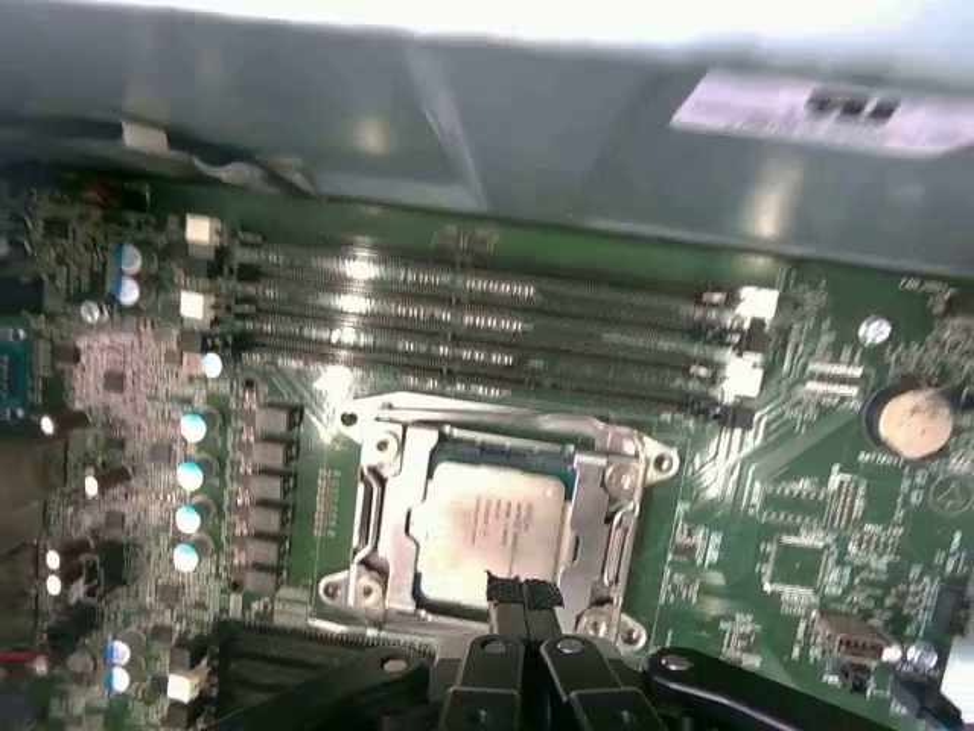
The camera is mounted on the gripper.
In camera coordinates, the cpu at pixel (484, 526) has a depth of 7in.
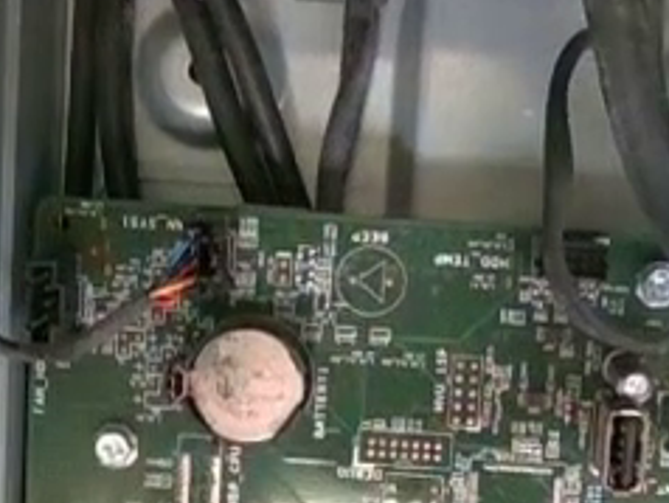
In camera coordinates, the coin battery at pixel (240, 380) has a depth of 8in.
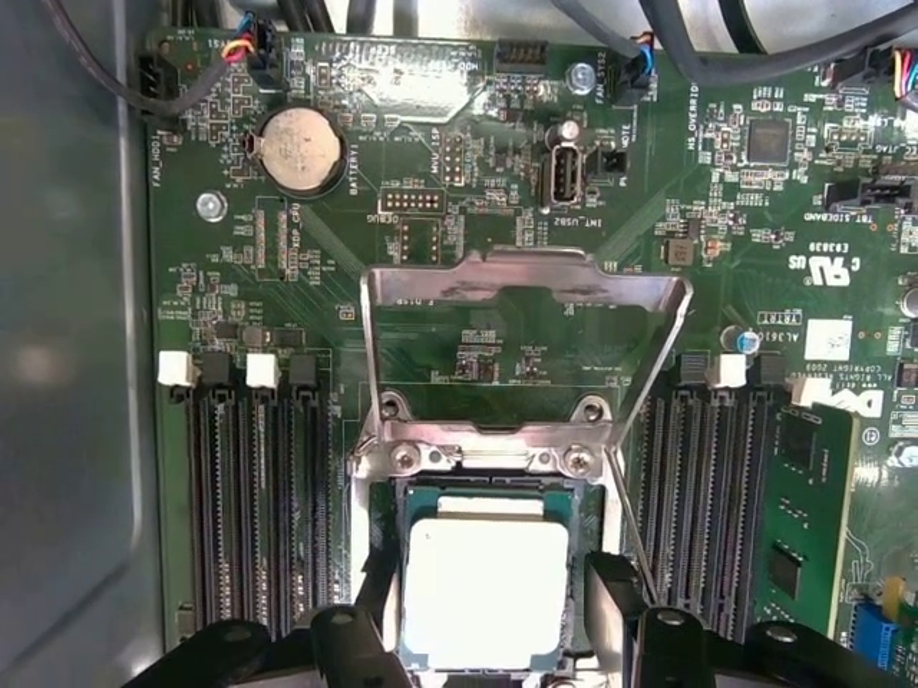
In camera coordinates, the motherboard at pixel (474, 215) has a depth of 6in.
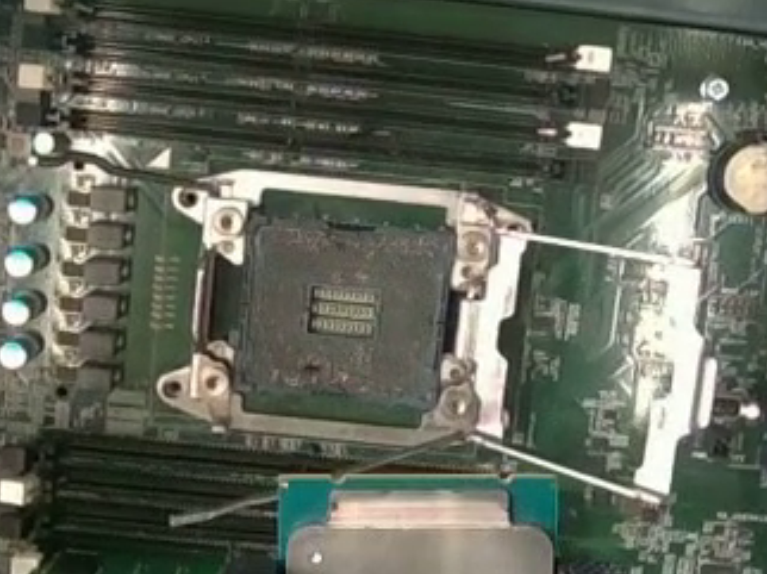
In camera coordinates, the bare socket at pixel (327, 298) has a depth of 11in.
